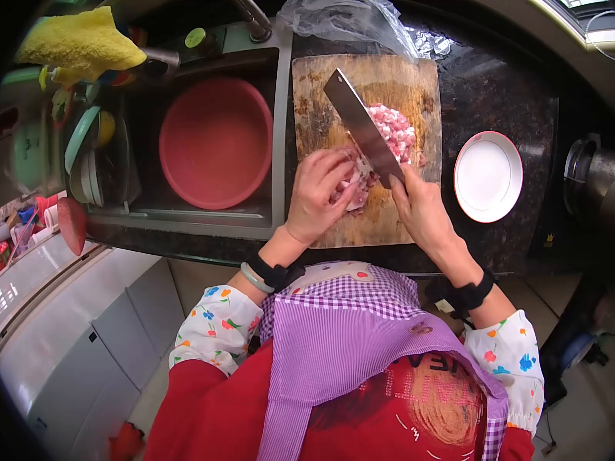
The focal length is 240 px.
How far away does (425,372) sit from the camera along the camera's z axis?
0.519 ft

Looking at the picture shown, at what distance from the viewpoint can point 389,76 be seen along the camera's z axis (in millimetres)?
309

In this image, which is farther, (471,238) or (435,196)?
(471,238)

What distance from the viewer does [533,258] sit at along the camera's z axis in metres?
0.408

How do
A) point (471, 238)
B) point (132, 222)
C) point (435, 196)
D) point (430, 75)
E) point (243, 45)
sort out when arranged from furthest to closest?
point (132, 222) > point (471, 238) > point (243, 45) > point (430, 75) > point (435, 196)

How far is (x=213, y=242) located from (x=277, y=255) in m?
0.215

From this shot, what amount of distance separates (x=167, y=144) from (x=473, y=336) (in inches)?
29.07

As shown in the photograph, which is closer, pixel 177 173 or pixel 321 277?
pixel 321 277

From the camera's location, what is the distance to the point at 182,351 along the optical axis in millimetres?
233

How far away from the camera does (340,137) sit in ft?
1.186

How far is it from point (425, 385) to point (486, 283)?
0.530 ft

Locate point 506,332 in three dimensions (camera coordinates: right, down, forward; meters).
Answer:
(0.245, 0.131, 0.195)

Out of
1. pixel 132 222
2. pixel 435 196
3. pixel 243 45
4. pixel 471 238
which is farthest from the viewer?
pixel 132 222

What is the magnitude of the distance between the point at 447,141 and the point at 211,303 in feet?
1.538

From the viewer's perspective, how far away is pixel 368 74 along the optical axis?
1.029 ft

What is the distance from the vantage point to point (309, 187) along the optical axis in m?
0.316

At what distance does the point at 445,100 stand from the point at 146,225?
71.4 centimetres

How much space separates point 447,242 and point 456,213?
20.4 centimetres

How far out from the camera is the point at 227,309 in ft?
0.985

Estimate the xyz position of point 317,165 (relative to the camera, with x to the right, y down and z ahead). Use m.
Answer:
(0.013, -0.090, 0.321)

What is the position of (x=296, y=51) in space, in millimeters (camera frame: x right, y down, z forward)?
(-28, -313, 326)

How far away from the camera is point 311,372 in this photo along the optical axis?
0.151 m
